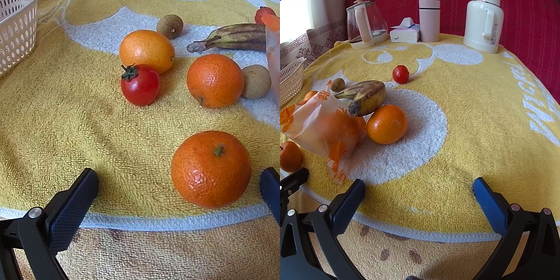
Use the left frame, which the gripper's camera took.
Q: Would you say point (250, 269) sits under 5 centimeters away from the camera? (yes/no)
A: No.
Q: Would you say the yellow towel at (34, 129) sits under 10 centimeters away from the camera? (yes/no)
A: No.
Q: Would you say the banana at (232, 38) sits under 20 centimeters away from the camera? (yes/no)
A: Yes.
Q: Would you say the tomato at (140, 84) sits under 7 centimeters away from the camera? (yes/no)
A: No.
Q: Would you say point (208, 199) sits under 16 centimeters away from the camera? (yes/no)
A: Yes.
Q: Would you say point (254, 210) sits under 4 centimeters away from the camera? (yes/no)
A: No.
